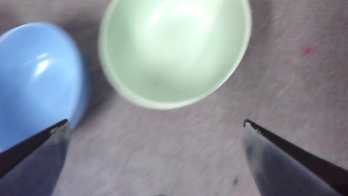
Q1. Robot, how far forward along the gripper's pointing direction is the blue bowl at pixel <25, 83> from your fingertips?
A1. 19.6 cm

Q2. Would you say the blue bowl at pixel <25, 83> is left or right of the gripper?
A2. Left

